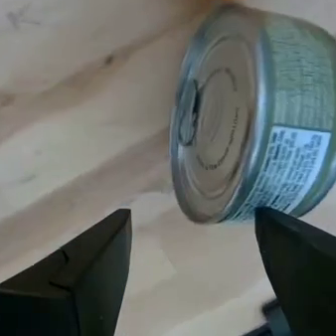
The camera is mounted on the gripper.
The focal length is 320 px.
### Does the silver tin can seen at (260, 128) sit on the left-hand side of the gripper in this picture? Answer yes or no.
no

